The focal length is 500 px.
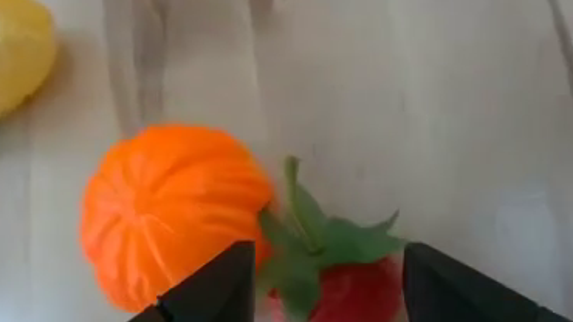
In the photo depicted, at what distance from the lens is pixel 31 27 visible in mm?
164

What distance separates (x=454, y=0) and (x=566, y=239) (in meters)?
0.073

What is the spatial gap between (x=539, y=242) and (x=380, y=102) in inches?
2.20

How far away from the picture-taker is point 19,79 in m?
0.165

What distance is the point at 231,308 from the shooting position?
0.077 metres

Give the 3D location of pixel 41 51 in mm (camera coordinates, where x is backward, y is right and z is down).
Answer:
(-168, -82, -36)

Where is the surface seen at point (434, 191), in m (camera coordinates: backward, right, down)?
(-0.135, 0.040, 0.008)

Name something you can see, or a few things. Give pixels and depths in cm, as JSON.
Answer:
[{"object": "orange fruit", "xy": [172, 214], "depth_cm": 11.4}, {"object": "small strawberry", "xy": [346, 313], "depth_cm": 12.2}]

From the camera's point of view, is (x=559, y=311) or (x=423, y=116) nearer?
(x=559, y=311)

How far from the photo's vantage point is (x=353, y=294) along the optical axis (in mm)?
123

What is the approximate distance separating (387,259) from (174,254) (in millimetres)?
55

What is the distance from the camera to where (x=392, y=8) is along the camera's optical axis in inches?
6.00

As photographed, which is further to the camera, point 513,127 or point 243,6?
point 243,6

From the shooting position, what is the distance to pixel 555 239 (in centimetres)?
12.3

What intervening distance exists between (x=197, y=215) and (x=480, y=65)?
0.288 feet

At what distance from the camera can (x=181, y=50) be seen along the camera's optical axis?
17.1 cm

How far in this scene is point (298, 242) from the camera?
12.9 centimetres

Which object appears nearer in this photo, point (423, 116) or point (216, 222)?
point (216, 222)
